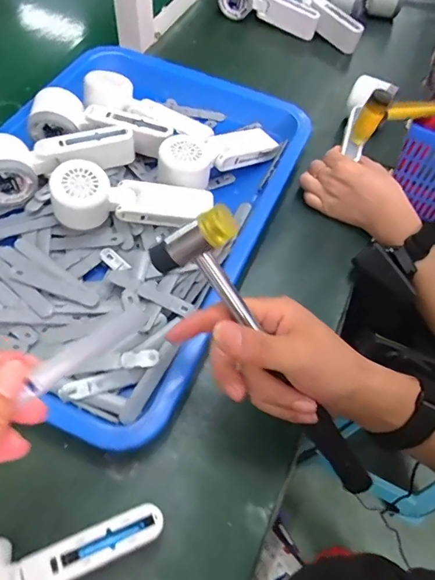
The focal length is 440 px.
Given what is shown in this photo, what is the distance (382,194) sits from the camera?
19.15 inches

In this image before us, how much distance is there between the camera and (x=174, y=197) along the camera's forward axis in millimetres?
475

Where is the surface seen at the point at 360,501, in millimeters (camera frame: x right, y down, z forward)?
(326, 482, 1011)

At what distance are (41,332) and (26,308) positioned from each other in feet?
0.094

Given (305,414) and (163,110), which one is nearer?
(305,414)

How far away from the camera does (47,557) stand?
30.0cm

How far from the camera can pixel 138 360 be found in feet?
1.310

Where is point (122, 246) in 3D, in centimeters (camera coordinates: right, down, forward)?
(-10.0, -4.6, 47.0)

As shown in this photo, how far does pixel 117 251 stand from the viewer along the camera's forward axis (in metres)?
0.466

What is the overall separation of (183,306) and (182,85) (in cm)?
35.1

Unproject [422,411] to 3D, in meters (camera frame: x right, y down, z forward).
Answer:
(0.153, 0.091, 0.332)

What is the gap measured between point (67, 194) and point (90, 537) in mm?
296

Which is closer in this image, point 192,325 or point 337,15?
point 192,325

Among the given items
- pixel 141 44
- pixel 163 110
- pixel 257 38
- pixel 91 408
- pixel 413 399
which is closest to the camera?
pixel 413 399

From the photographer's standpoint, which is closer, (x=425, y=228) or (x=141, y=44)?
(x=425, y=228)

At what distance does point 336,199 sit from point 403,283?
0.397ft

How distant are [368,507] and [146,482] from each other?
831 mm

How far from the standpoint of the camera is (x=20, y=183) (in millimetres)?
469

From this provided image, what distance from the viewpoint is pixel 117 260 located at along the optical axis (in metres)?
0.459

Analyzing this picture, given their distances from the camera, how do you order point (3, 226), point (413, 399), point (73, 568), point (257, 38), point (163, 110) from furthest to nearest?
point (257, 38) > point (163, 110) > point (3, 226) > point (413, 399) > point (73, 568)

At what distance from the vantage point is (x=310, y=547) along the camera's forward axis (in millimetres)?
971

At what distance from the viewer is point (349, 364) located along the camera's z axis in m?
0.318

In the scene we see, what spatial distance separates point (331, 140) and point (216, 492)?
51.2cm
